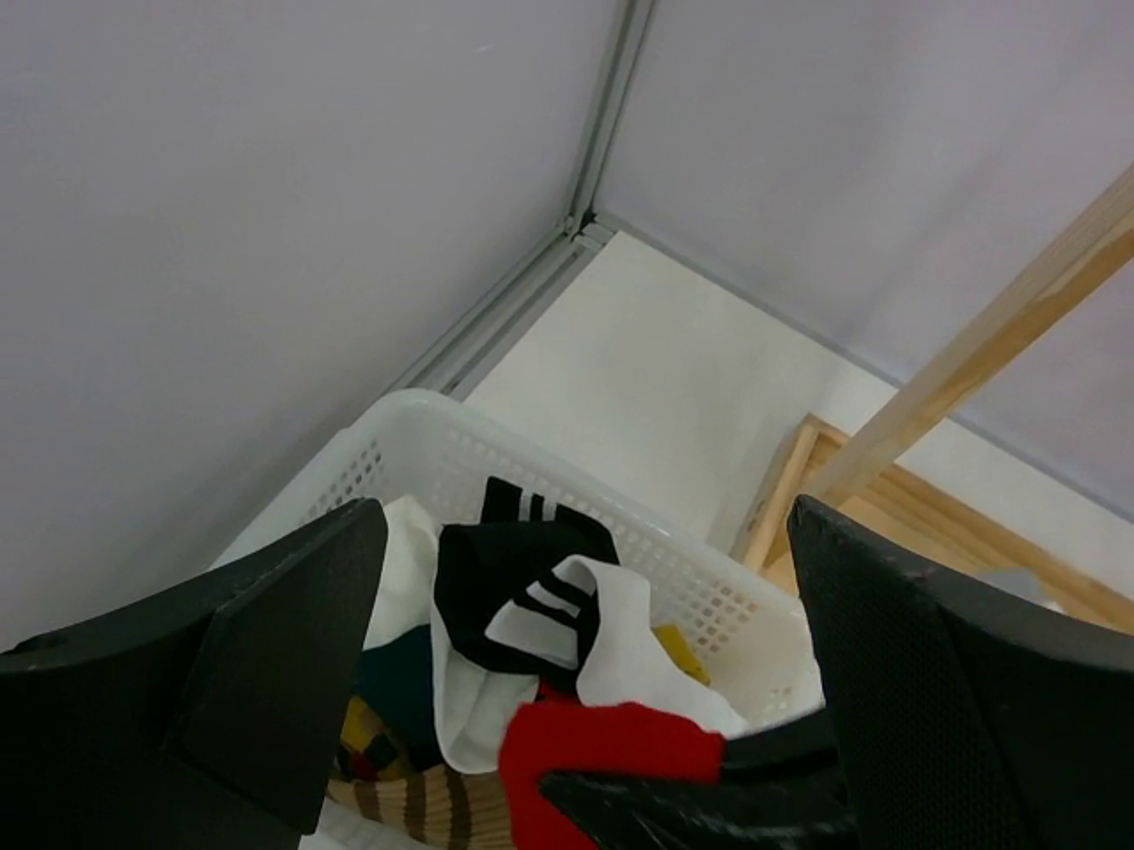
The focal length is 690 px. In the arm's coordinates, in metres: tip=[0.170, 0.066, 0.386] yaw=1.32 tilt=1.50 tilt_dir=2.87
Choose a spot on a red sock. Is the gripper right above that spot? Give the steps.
Red sock: pixel (628, 739)
Where the gripper would land: (453, 765)
Gap right in the image ≈ 0.046 m
Gap up in the image ≈ -0.018 m (as if seen from straight overhead; perspective puts the point's pixel above the landing spot)
Image right, in the arm's axes = (cos(yaw), sin(yaw)) = (cos(1.32), sin(1.32)) = (0.248, 0.969)
Image up, in the arm's axes = (-sin(yaw), cos(yaw)) = (-0.969, 0.248)
Move = gap right × image right + gap up × image up = 0.046 × (0.248, 0.969) + (-0.018) × (-0.969, 0.248) = (0.029, 0.040) m
New position = tip + move = (0.170, 0.066) + (0.029, 0.040) = (0.199, 0.106) m
Length of the move = √(0.029² + 0.040²) = 0.049 m
Lined up (within 0.02 m)? 0.049 ≥ 0.02, so no
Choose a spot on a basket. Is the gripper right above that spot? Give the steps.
Basket: pixel (419, 443)
Where the gripper would land: (453, 765)
Gap right in the image ≈ -0.049 m
Gap up in the image ≈ 0.210 m
Image right, in the arm's axes = (cos(yaw), sin(yaw)) = (cos(1.32), sin(1.32)) = (0.248, 0.969)
Image up, in the arm's axes = (-sin(yaw), cos(yaw)) = (-0.969, 0.248)
Move = gap right × image right + gap up × image up = -0.049 × (0.248, 0.969) + 0.210 × (-0.969, 0.248) = (-0.216, 0.005) m
New position = tip + move = (0.170, 0.066) + (-0.216, 0.005) = (-0.046, 0.071) m
Length of the move = √((-0.216)² + 0.005²) = 0.216 m
Lined up (within 0.02 m)? 0.216 ≥ 0.02, so no
